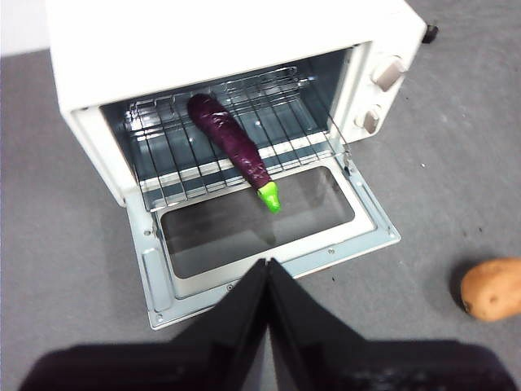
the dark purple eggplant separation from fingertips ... 11.7 inches
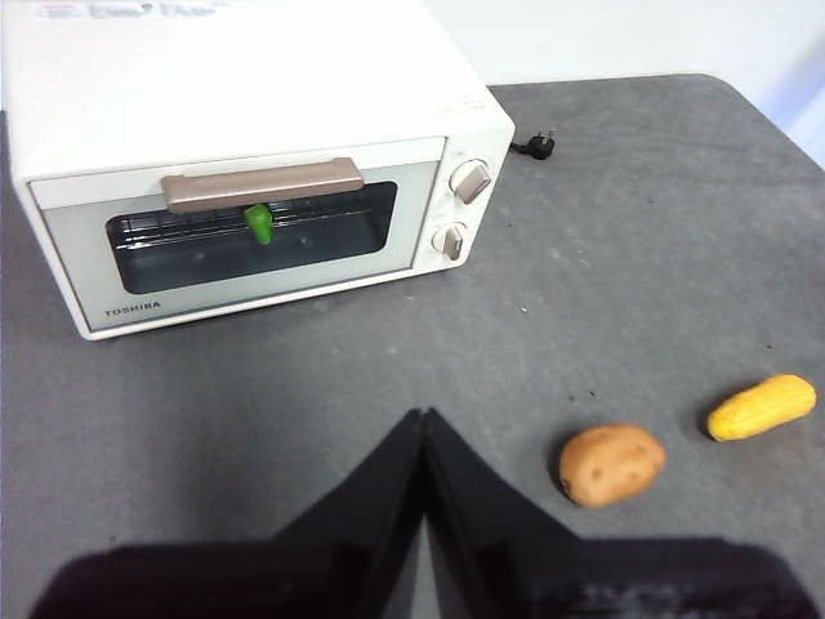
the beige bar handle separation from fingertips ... 12.5 inches
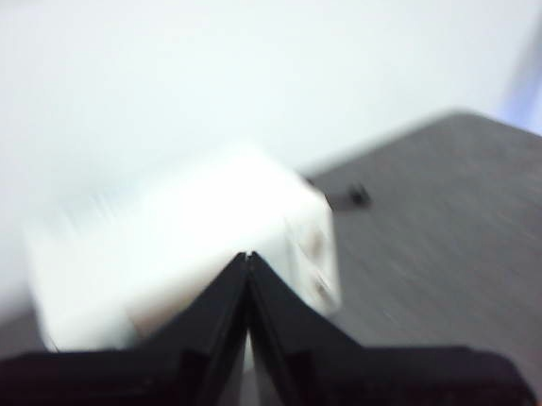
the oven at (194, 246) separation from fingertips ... 15.6 inches
